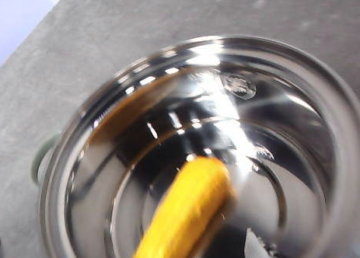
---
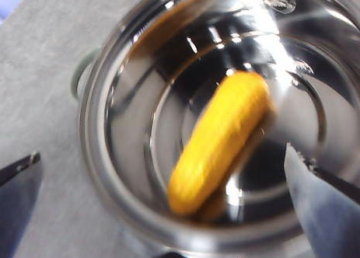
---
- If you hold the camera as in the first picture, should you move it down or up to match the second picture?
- Down
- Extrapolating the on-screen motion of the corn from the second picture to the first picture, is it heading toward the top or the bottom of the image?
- The bottom
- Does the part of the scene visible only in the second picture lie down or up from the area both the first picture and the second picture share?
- Down
